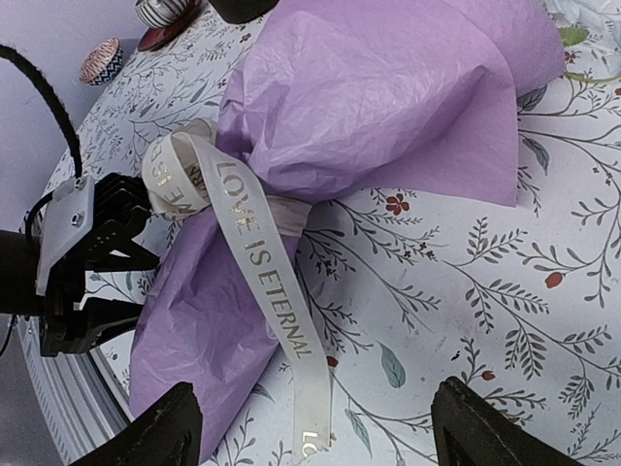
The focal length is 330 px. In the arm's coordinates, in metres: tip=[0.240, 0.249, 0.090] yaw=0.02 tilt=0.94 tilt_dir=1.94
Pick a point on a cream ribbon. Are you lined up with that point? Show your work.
Cream ribbon: pixel (188, 175)
Going straight down, the gripper lands at: (381, 384)
Offset right in the image ~ -0.067 m
Offset up in the image ~ 0.100 m
Image right, in the arm's axes = (cos(yaw), sin(yaw)) = (cos(0.02), sin(0.02)) = (1.000, 0.020)
Image up, in the arm's axes = (-sin(yaw), cos(yaw)) = (-0.020, 1.000)
Move = offset right * image right + offset up * image up = -0.067 * (1.000, 0.020) + 0.100 * (-0.020, 1.000) = (-0.069, 0.099) m
Target = tip + move = (0.240, 0.249) + (-0.069, 0.099) = (0.171, 0.348) m
Length of the move = sqrt((-0.069)**2 + 0.099**2) = 0.121 m
Lined up (within 0.02 m)? 0.121 >= 0.02, so no
